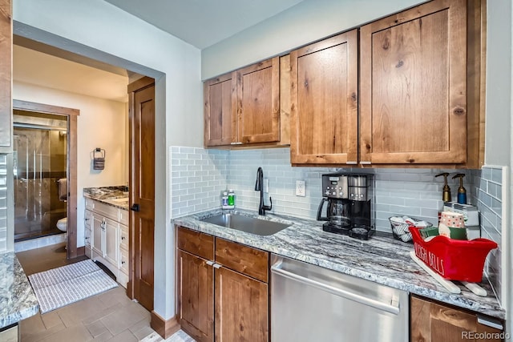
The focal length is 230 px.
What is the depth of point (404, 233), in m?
1.370
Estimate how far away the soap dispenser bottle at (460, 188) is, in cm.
124.3
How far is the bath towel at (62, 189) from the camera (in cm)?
373.0
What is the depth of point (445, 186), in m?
1.306
